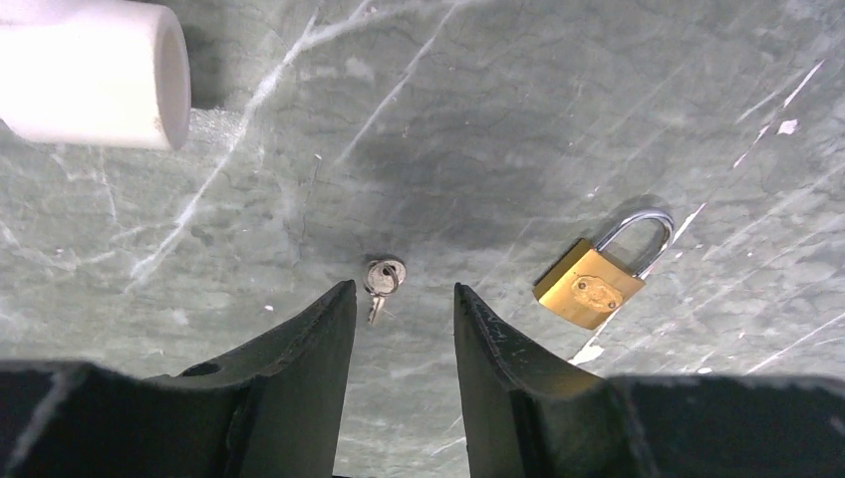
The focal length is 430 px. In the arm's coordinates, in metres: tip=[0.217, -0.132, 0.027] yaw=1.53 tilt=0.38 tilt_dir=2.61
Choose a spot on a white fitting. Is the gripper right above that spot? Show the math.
White fitting: pixel (95, 75)
Going straight down, the gripper lands at: (396, 260)
Gap right in the picture ≈ -0.065 m
Gap up in the picture ≈ 0.075 m
Picture right, in the arm's axes = (cos(yaw), sin(yaw)) = (cos(1.53), sin(1.53)) = (0.041, 0.999)
Picture up, in the arm's axes = (-sin(yaw), cos(yaw)) = (-0.999, 0.041)
Move = gap right × picture right + gap up × picture up = -0.065 × (0.041, 0.999) + 0.075 × (-0.999, 0.041) = (-0.078, -0.062) m
Target = tip + move = (0.217, -0.132) + (-0.078, -0.062) = (0.139, -0.194) m
Distance to move = √((-0.078)² + (-0.062)²) = 0.100 m
Lined up (within 0.02 m)? 0.100 ≥ 0.02, so no
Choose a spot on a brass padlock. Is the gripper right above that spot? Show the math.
Brass padlock: pixel (588, 286)
Going straight down, the gripper lands at: (396, 260)
Gap right in the picture ≈ 0.076 m
Gap up in the picture ≈ -0.013 m
Picture right, in the arm's axes = (cos(yaw), sin(yaw)) = (cos(1.53), sin(1.53)) = (0.041, 0.999)
Picture up, in the arm's axes = (-sin(yaw), cos(yaw)) = (-0.999, 0.041)
Move = gap right × picture right + gap up × picture up = 0.076 × (0.041, 0.999) + (-0.013) × (-0.999, 0.041) = (0.016, 0.075) m
Target = tip + move = (0.217, -0.132) + (0.016, 0.075) = (0.233, -0.057) m
Distance to move = √(0.016² + 0.075²) = 0.077 m
Lined up (within 0.02 m)? 0.077 ≥ 0.02, so no
